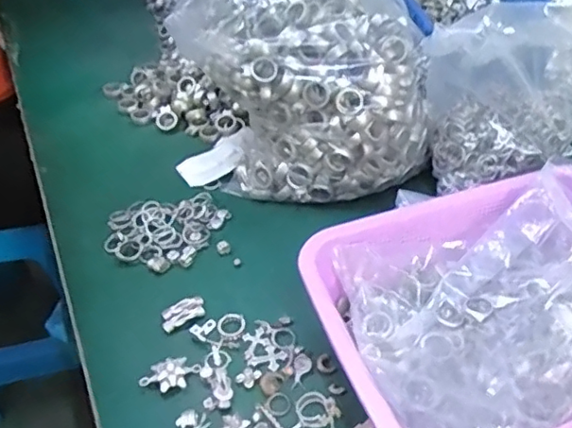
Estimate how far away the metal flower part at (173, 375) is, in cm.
44.3
